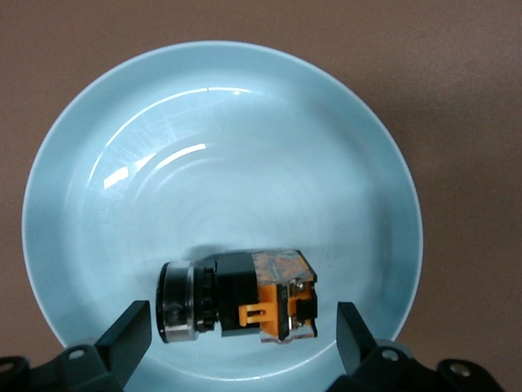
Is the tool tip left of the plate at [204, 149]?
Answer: no
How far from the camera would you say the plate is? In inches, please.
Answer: 5.9
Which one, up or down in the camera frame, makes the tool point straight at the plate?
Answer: up
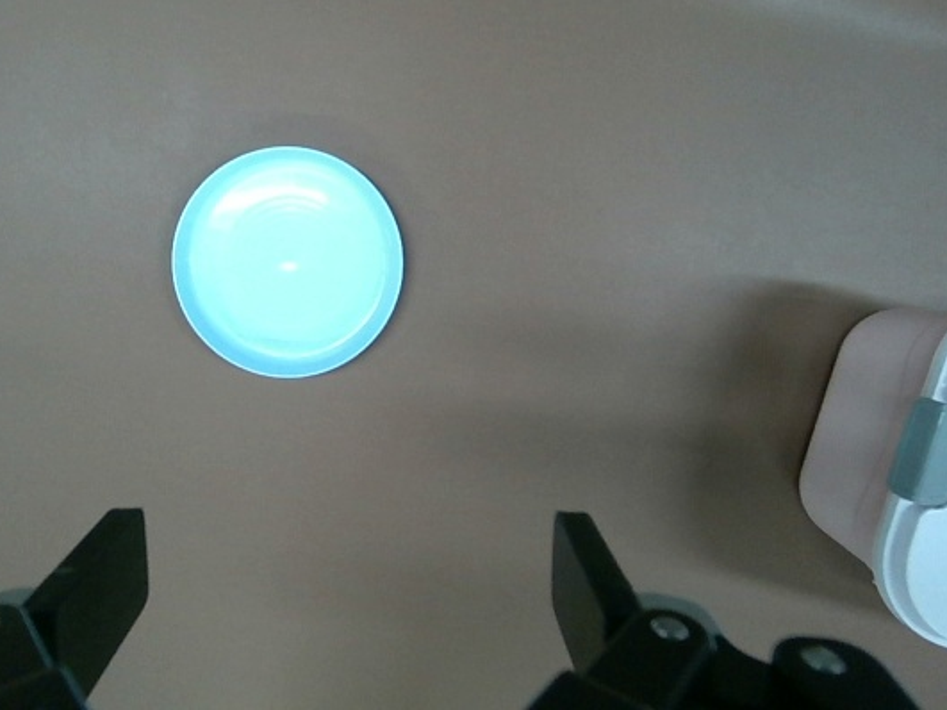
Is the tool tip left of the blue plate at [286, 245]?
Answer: no
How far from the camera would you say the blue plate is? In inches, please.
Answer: 22.2
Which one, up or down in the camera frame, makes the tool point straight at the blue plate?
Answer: up
